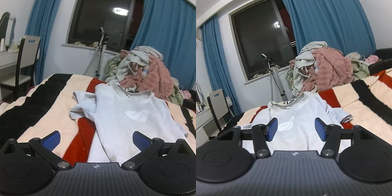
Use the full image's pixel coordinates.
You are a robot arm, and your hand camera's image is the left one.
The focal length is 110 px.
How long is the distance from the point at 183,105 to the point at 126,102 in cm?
104.2

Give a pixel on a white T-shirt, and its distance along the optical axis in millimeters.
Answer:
(127, 120), 387 millimeters

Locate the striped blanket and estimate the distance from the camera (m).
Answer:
(35, 114), 0.294 m

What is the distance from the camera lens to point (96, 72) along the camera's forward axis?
150.7 cm

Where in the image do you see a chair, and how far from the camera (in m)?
(24, 60), 1.010 m

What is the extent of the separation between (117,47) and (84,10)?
0.857m

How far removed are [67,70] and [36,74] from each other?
0.557m

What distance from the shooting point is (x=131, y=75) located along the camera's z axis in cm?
121.6

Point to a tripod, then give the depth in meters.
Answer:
(103, 47), 1.287 meters

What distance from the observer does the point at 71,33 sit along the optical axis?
1607mm

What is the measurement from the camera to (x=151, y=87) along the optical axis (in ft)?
3.450

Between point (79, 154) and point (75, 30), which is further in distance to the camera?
point (75, 30)

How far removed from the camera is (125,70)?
1229 mm

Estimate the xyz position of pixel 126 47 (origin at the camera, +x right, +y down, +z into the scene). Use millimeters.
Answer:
(456, -828, 1670)

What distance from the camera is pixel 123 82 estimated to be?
48.14 inches

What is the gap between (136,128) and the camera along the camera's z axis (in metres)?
0.350

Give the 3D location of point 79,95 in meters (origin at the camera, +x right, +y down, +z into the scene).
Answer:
(-0.069, -0.008, 0.424)

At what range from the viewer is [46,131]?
0.848 ft

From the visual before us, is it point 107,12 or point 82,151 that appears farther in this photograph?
point 107,12

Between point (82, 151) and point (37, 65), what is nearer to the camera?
point (82, 151)

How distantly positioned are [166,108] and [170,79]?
90.7 centimetres
